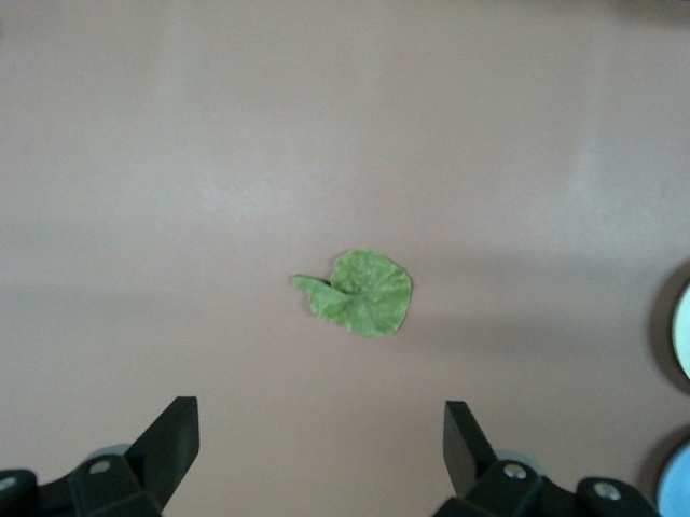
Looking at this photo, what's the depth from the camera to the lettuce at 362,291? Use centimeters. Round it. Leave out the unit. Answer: 52
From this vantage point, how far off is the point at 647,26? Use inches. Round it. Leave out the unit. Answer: 19
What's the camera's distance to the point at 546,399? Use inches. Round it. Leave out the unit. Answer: 21
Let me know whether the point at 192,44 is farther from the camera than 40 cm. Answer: Yes
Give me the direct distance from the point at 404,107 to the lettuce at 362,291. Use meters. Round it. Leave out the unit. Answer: 0.23
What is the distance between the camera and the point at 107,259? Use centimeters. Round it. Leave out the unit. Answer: 53
